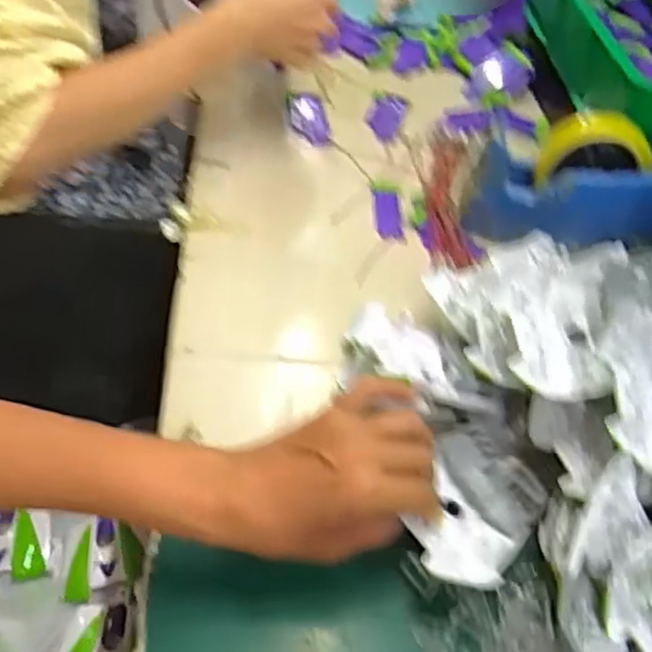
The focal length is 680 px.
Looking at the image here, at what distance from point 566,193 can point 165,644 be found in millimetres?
490

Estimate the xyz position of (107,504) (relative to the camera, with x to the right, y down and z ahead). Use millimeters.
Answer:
(-110, 90, 346)

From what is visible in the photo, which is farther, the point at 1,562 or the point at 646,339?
the point at 1,562

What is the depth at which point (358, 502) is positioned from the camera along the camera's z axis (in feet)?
1.148

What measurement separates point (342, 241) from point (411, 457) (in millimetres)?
299

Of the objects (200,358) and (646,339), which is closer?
(646,339)

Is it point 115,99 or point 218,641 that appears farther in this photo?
point 115,99

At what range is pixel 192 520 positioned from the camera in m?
0.346

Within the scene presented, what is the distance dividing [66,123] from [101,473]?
1.019ft

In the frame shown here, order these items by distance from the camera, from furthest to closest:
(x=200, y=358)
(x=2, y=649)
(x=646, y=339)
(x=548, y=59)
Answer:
1. (x=548, y=59)
2. (x=2, y=649)
3. (x=200, y=358)
4. (x=646, y=339)

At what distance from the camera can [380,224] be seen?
64.7 cm

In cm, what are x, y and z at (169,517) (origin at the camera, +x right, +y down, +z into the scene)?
(-7.9, 9.7, 34.5)

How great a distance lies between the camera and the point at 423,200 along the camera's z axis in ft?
2.194

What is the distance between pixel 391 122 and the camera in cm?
76.7

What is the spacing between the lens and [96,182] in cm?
79.1

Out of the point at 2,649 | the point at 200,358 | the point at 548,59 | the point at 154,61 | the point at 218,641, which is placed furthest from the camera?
the point at 548,59

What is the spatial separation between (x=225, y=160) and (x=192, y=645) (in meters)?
0.466

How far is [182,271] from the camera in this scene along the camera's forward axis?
22.61 inches

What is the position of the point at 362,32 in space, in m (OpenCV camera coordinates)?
(0.050, -0.387, 0.926)

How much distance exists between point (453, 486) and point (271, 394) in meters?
0.165

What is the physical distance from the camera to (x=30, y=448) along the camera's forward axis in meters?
0.344

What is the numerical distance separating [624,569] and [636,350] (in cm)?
14.0

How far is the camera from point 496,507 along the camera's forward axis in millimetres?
431
